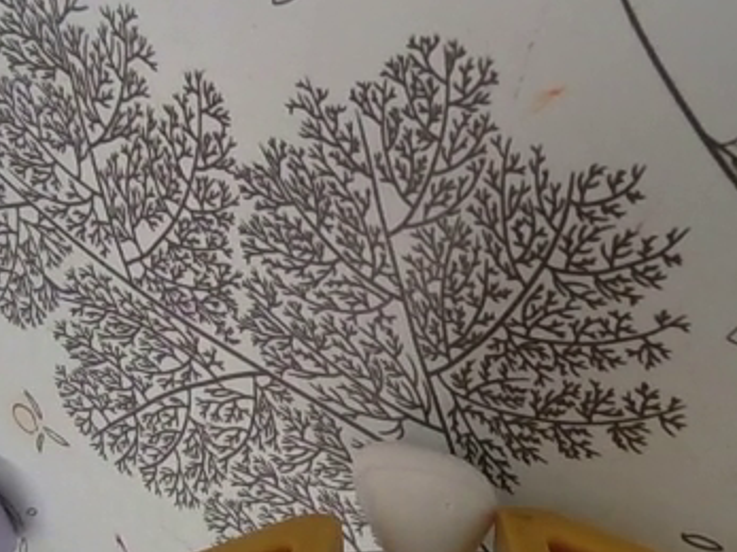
Pixel (621, 342) appears at a camera distance of three inches.
Pixel (300, 429) and pixel (459, 3) differ in depth, and the closer of them is pixel (459, 3).
In this image, the depth of the white earbud at pixel (423, 516) is roughly three inches.
Relative to the camera, pixel (595, 536) sits at a depth of three inches.
Of pixel (272, 383) and pixel (136, 483), the one in front from the camera's view is pixel (272, 383).
Pixel (153, 15) is at a depth of four inches.
The Euclidean distance from pixel (272, 383) to the white earbud at pixel (423, 516) measures one inch.
